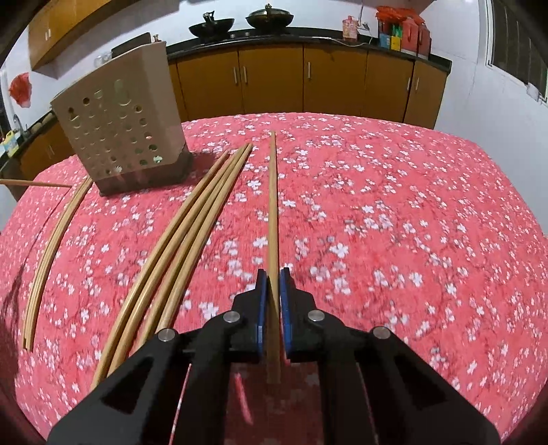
Input: Report the point-to-point distance between the tabletop at pixel (393, 205) and the single chopstick at pixel (273, 205). Use centimetres.
Output: 11.0
Input: i need the depth for point (216, 274)
Use centimetres.
Output: 13.5
Input: What is the distance between the camera and the single chopstick at pixel (273, 205), in centimetres?
Output: 16.7
Input: For this image, determine the depth of the tabletop at pixel (393, 205). Use centimetres.
Output: 17.1
Input: I'd like the distance from the camera to the perforated utensil holder at pixel (120, 134). Use centimetres.
Output: 14.9
Input: When you look at this picture and think about how far things are from the camera, which would you say is nearer, point (388, 210) or point (145, 339)?
Output: point (145, 339)
Input: Please tell me the depth of point (197, 108) as seen from the camera. Use centimetres.
Output: 115.6
